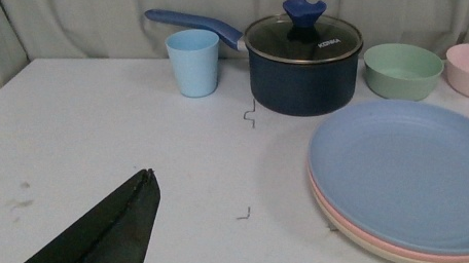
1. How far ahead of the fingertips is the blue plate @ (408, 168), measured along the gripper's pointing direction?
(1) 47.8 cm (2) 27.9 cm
2
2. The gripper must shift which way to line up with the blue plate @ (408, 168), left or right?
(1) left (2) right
2
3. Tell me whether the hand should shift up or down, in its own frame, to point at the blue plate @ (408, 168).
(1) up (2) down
2
